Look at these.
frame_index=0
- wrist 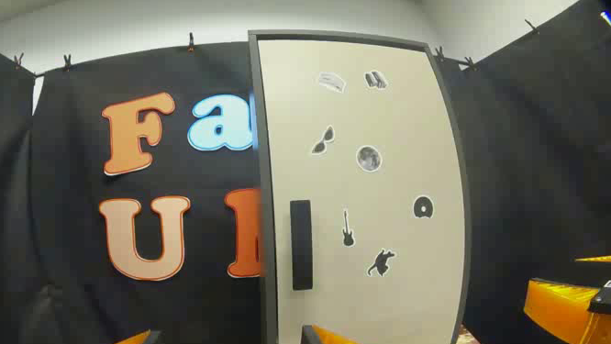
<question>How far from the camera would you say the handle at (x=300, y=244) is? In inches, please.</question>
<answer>16.7 inches</answer>
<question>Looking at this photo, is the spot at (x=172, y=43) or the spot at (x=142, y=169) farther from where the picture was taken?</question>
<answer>the spot at (x=172, y=43)</answer>
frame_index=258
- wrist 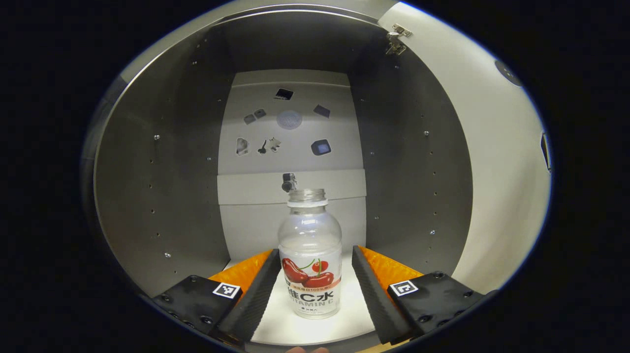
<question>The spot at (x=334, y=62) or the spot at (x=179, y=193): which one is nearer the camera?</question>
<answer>the spot at (x=179, y=193)</answer>
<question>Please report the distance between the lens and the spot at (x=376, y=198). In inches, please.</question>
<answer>12.8 inches</answer>
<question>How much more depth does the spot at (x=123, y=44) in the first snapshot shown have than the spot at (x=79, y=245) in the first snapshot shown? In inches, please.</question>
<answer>11.8 inches</answer>
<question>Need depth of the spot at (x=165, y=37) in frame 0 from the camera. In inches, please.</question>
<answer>45.1 inches</answer>
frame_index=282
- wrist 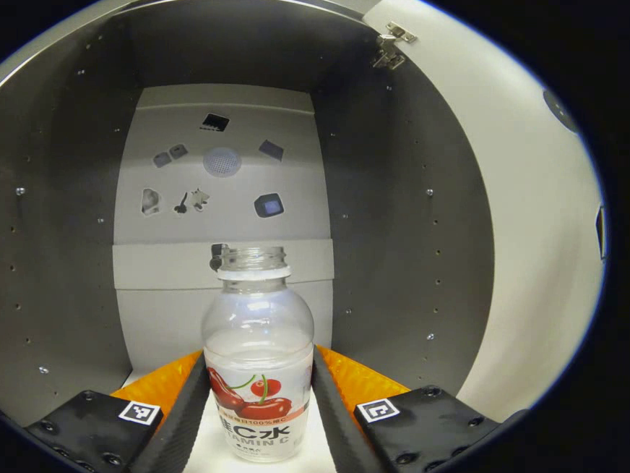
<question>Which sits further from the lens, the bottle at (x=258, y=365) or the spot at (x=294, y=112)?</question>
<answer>the spot at (x=294, y=112)</answer>
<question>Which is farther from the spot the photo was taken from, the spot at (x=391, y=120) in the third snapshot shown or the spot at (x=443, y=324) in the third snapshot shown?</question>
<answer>the spot at (x=391, y=120) in the third snapshot shown</answer>
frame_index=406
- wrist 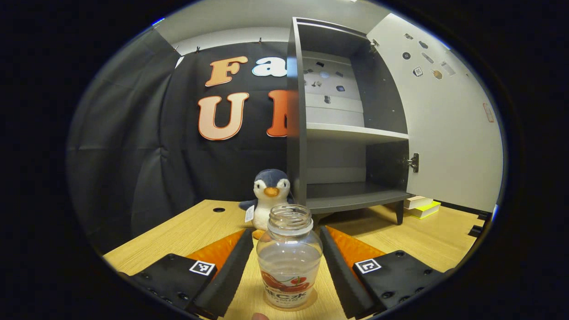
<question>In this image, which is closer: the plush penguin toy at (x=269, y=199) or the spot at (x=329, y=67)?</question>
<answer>the plush penguin toy at (x=269, y=199)</answer>
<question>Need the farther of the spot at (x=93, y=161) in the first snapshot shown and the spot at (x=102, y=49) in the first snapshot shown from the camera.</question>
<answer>the spot at (x=102, y=49) in the first snapshot shown</answer>
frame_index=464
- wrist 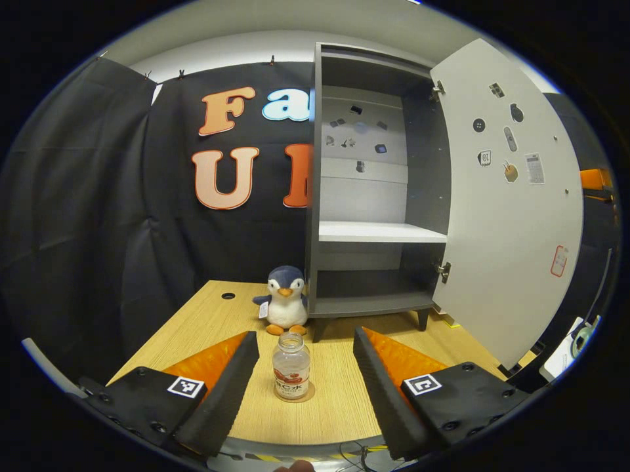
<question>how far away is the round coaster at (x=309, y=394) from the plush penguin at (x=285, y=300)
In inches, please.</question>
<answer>12.4 inches</answer>
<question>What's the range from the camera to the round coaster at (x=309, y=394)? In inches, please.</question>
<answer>12.7 inches</answer>
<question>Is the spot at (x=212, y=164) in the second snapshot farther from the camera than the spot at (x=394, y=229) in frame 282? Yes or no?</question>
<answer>yes</answer>
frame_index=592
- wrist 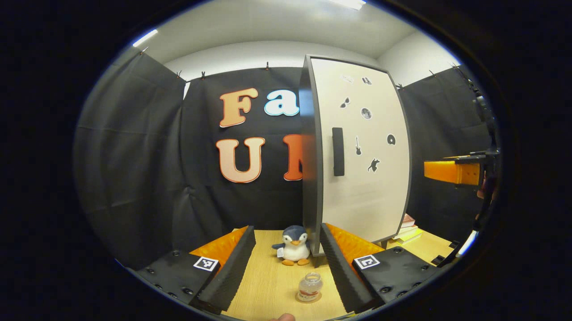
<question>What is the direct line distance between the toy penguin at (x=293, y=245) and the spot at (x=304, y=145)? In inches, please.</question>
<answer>19.5 inches</answer>
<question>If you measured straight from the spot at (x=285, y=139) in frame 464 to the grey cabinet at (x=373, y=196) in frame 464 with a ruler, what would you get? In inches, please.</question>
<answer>19.6 inches</answer>
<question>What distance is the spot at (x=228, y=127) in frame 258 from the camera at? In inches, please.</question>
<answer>13.5 inches</answer>
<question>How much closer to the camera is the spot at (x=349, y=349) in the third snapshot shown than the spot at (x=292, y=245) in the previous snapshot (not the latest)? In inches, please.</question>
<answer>25.4 inches</answer>
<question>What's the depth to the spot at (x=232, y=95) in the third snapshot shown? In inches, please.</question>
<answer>14.6 inches</answer>
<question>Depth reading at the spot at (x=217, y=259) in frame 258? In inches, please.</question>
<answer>9.8 inches</answer>
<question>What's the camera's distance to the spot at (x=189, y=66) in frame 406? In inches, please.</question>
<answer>29.9 inches</answer>
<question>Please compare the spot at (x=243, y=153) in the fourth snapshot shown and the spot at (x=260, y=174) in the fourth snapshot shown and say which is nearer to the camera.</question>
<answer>the spot at (x=260, y=174) in the fourth snapshot shown</answer>
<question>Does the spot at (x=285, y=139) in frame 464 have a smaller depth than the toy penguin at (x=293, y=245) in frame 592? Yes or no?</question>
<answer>no</answer>
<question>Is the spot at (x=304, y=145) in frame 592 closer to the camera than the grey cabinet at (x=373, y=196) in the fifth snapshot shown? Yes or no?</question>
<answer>yes</answer>
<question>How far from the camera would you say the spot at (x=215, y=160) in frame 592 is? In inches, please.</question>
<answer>36.9 inches</answer>
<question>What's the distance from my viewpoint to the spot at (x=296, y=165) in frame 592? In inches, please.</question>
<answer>35.3 inches</answer>
